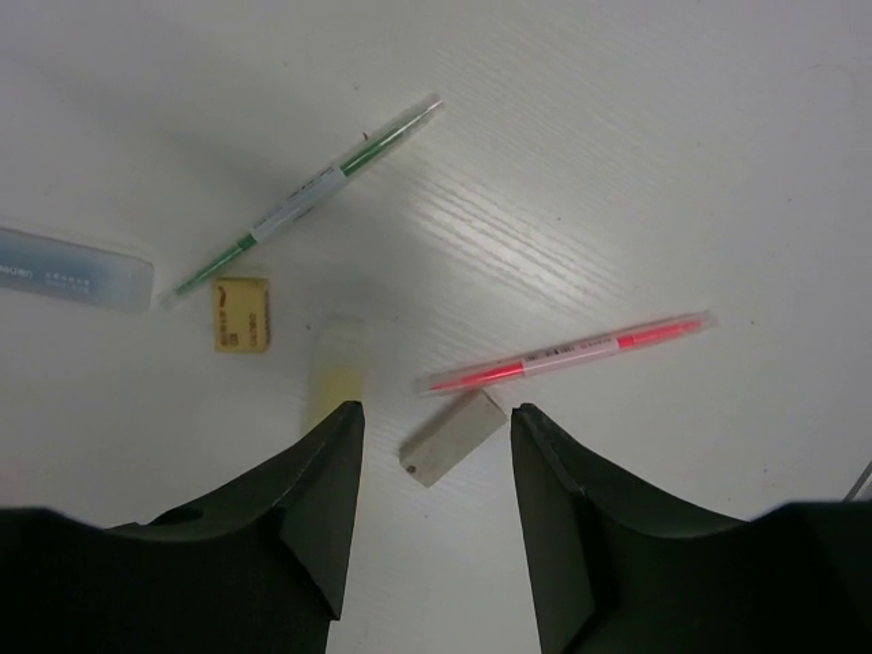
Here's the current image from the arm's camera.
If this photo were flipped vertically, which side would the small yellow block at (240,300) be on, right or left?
left
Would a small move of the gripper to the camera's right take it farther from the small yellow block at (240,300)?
yes
